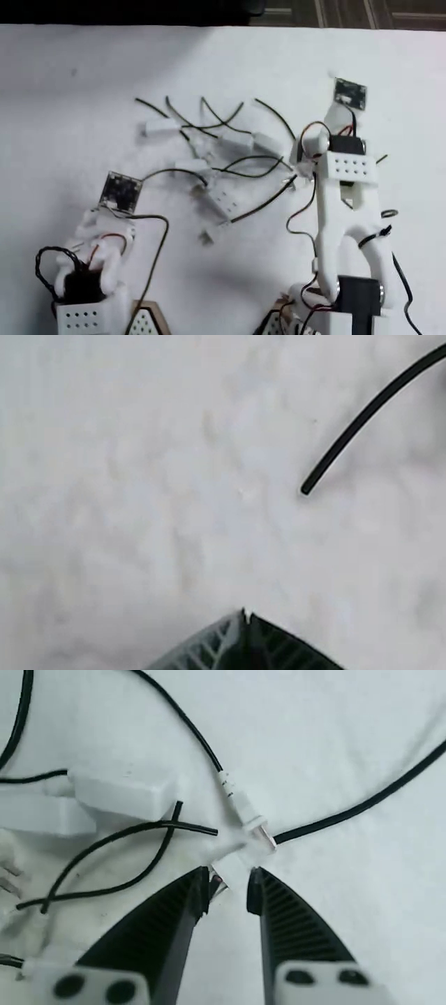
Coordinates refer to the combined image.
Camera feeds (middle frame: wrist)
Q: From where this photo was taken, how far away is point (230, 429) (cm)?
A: 17.2
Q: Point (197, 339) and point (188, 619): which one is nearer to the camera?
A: point (188, 619)
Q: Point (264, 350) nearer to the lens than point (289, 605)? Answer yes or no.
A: No.
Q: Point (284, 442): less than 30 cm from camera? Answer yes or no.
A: Yes.
